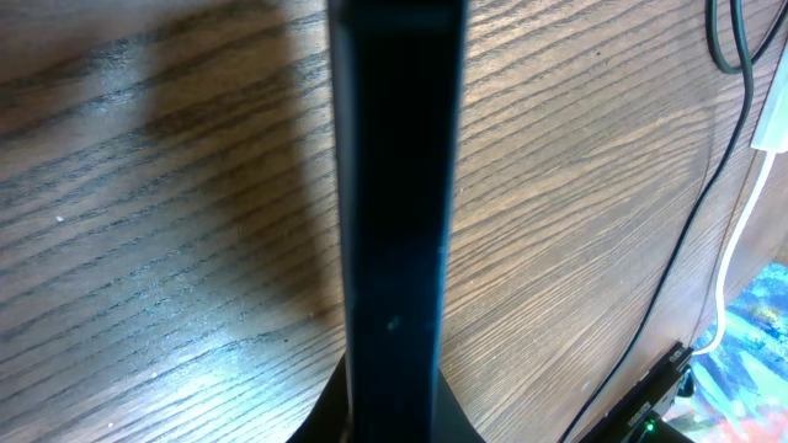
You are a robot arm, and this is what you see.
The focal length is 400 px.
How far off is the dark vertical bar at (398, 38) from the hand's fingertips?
76 millimetres
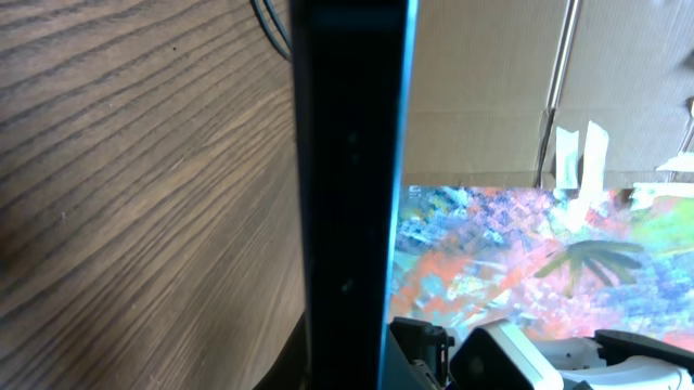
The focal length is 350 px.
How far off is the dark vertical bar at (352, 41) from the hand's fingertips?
75 millimetres
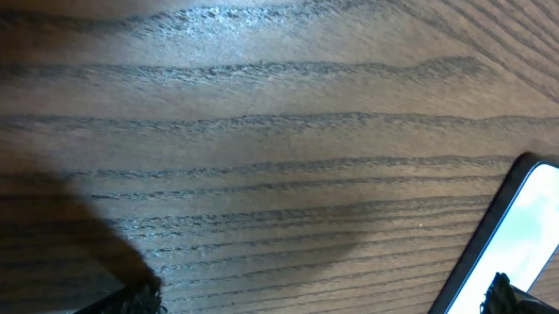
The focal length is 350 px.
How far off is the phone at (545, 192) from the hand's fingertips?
129 millimetres
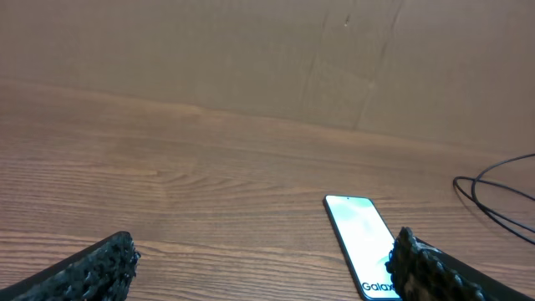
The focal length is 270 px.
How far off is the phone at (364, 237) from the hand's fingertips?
282 millimetres
